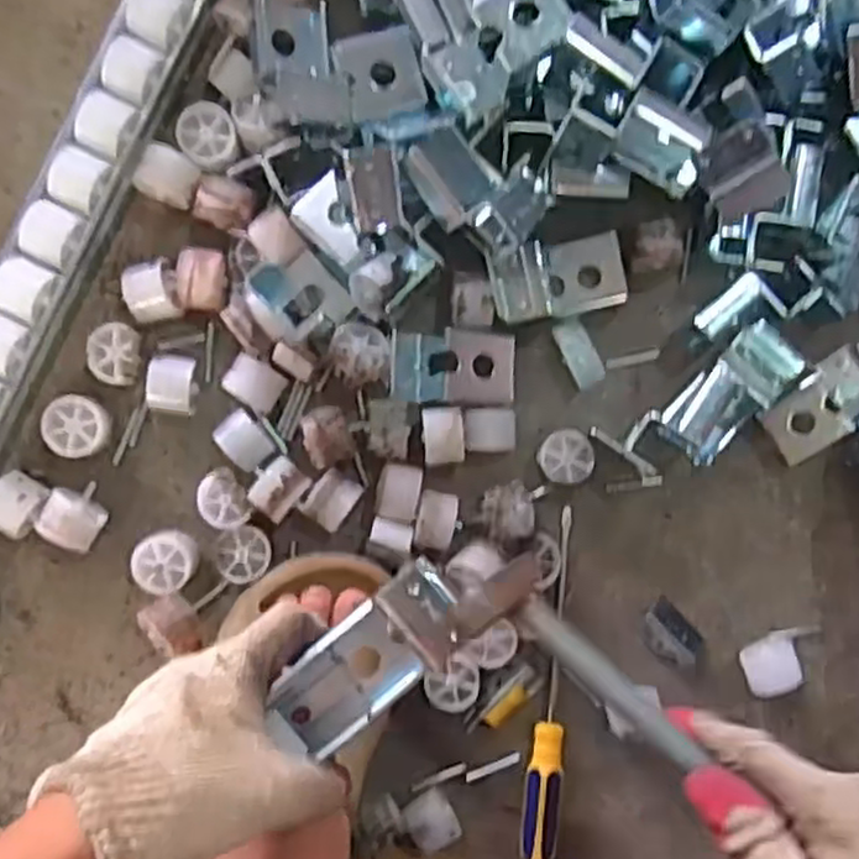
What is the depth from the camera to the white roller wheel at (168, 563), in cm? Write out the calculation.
Edge pixels: (128, 562), (199, 562)
Real size parallel to the image plane: about 4.3 cm
Size in the image = 199 - 128 = 71 px
Focal length: about 890 px
Depth = focal length * real size / size in the image = 890 * 4.3 / 71 = 53.9 cm
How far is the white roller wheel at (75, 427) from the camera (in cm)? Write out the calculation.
Edge pixels: (38, 426), (113, 426)
Real size parallel to the image plane: about 4.6 cm
Size in the image = 113 - 38 = 75 px
Depth = focal length * real size / size in the image = 890 * 4.6 / 75 = 54.6 cm
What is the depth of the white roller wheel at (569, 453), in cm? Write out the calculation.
Edge pixels: (535, 457), (595, 457)
Real size parallel to the image plane: about 3.9 cm
Size in the image = 595 - 535 = 60 px
Depth = focal length * real size / size in the image = 890 * 3.9 / 60 = 57.9 cm
